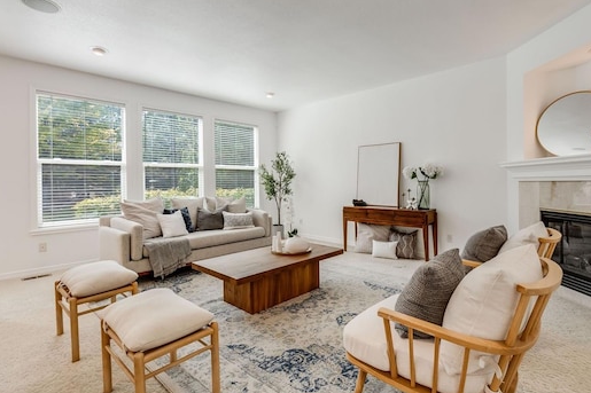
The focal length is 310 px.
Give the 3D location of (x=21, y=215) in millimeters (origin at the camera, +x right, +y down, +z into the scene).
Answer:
(-3316, 230, 3803)

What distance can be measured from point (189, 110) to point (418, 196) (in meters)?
3.95

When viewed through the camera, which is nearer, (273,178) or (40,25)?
(40,25)

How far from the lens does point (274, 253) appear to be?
10.2ft

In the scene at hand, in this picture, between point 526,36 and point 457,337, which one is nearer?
point 457,337

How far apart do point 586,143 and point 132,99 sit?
5.71m

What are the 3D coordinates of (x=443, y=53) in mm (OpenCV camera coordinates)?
(1756, -1703, 3570)

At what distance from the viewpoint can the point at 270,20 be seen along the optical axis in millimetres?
2788

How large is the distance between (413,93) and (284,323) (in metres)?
3.75

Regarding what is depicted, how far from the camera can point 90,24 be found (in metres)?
2.87

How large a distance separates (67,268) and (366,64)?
186 inches

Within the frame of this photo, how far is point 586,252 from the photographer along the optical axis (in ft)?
9.47

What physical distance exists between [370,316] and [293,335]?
947 millimetres

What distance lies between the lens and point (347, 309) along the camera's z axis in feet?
8.95

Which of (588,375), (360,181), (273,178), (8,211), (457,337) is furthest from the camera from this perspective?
(273,178)

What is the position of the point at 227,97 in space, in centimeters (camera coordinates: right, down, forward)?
(-119, -176, 543)

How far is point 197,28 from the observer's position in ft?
9.59

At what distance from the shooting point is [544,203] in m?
3.18

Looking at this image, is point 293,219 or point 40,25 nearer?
point 40,25

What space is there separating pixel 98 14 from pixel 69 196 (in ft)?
8.29

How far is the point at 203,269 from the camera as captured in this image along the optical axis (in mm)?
2665

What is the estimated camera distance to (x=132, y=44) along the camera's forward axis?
3.29m

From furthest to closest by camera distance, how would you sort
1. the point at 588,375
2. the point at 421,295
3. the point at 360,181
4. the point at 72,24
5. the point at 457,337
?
1. the point at 360,181
2. the point at 72,24
3. the point at 588,375
4. the point at 421,295
5. the point at 457,337
